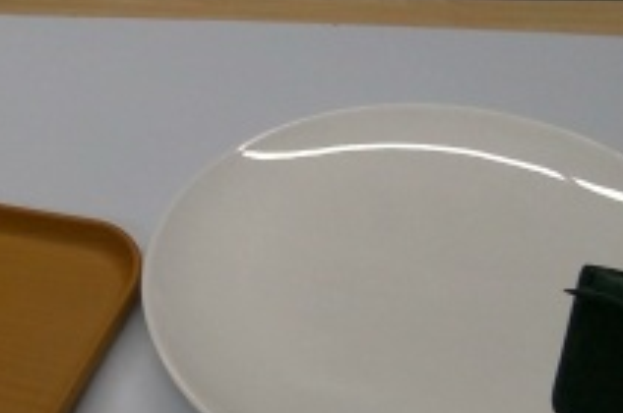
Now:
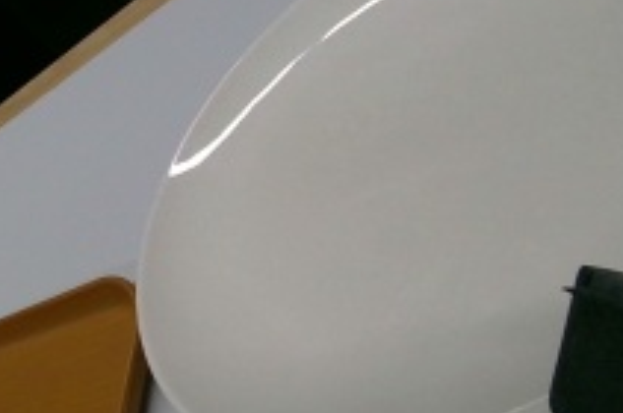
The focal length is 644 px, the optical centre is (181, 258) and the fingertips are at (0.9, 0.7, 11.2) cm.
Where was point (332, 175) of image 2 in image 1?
[361, 247]
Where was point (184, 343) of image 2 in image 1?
[183, 319]
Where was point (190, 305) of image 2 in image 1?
[196, 285]
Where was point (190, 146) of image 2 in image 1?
[262, 143]
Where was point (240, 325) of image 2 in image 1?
[238, 325]
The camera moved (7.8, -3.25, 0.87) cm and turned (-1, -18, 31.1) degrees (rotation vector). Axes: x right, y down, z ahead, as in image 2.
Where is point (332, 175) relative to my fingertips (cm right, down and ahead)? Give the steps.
In image 1: (361, 247)
Lens distortion: small
Corrected for the turn = (361, 247) rotated by (1, 18, -31.1) degrees = (556, 69)
Shift in x = 556 − 332 = 224 px
Pixels from centre = 556 − 181 = 375 px
Depth = (focal length × move right − pixels from centre × move ahead) / shift = (644 × 7.8 − 375 × 0.87) / 224 = (5023.2 − 326.25) / 224 = 4696.95 / 224 = 21.0 cm
Right of the camera = (x − centre x) × depth / focal length = (332 − 181) × 21.0 / 644 = 4.9 cm
Down from the camera = (y − centre y) × depth / focal length = (175 − 258) × 21.0 / 644 = -2.7 cm
From the fingertips = (right, down, depth) − fingertips = (4.9, -2.7, 21.0) − (0.9, 0.7, 11.2) = (4.0, -3.4, 9.8) cm
Between the fingers? no
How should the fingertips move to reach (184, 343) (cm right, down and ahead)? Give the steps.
In image 1: (183, 319)
Lens distortion: small
Corrected for the turn = (183, 319) rotated by (1, 18, -31.1) degrees = (413, 245)
Shift in x = 413 − 184 = 229 px
Pixels from centre = 413 − 181 = 232 px
Depth = (focal length × move right − pixels from centre × move ahead) / shift = (644 × 7.8 − 232 × 0.87) / 229 = (5023.2 − 201.84) / 229 = 4821.36 / 229 = 21.1 cm
Right of the camera = (x − centre x) × depth / focal length = (184 − 181) × 21.1 / 644 = 0.1 cm
Down from the camera = (y − centre y) × depth / focal length = (343 − 258) × 21.1 / 644 = 2.8 cm
From the fingertips = (right, down, depth) − fingertips = (0.1, 2.8, 21.1) − (0.9, 0.7, 11.2) = (-0.8, 2.1, 9.9) cm
Between the fingers? no
